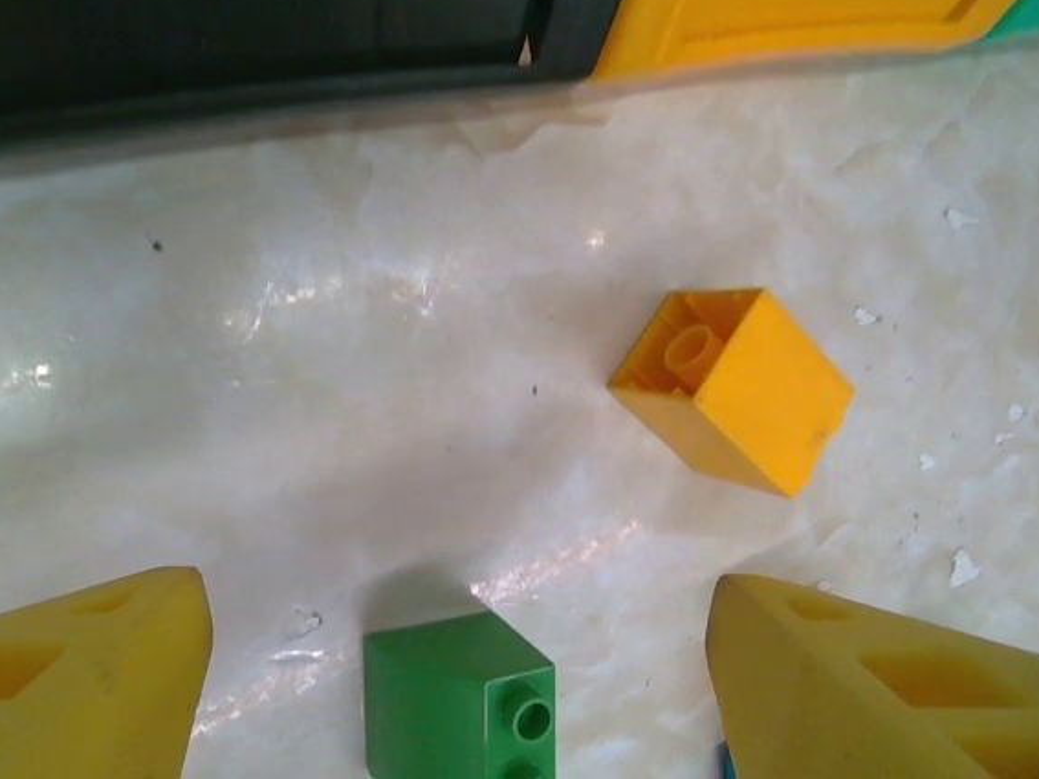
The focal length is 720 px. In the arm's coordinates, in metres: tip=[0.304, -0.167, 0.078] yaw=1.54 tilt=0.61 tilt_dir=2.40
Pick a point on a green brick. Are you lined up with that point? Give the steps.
Green brick: pixel (457, 697)
Going straight down, the gripper lands at: (330, 504)
Gap right in the picture: about 0.019 m
Gap up in the picture: about -0.034 m
Picture right, in the arm's axes = (cos(yaw), sin(yaw)) = (cos(1.54), sin(1.54)) = (0.031, 1.000)
Picture up, in the arm's axes = (-sin(yaw), cos(yaw)) = (-1.000, 0.031)
Move = gap right * picture right + gap up * picture up = 0.019 * (0.031, 1.000) + (-0.034) * (-1.000, 0.031) = (0.035, 0.018) m
Goal = tip + move = (0.304, -0.167) + (0.035, 0.018) = (0.339, -0.149) m
Length of the move = sqrt(0.035^2 + 0.018^2) = 0.039 m
Lined up (within 0.02 m)? 0.039 >= 0.02, so no
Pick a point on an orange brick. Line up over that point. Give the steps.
Orange brick: pixel (732, 391)
Going straight down, the gripper lands at: (330, 504)
Gap right in the picture: about 0.079 m
Gap up in the picture: about 0.024 m
Picture right, in the arm's axes = (cos(yaw), sin(yaw)) = (cos(1.54), sin(1.54)) = (0.031, 1.000)
Picture up, in the arm's axes = (-sin(yaw), cos(yaw)) = (-1.000, 0.031)
Move = gap right * picture right + gap up * picture up = 0.079 * (0.031, 1.000) + 0.024 * (-1.000, 0.031) = (-0.022, 0.080) m
Goal = tip + move = (0.304, -0.167) + (-0.022, 0.080) = (0.282, -0.087) m
Length of the move = sqrt((-0.022)^2 + 0.080^2) = 0.083 m
Already lined up (within 0.02 m)? 0.083 >= 0.02, so no
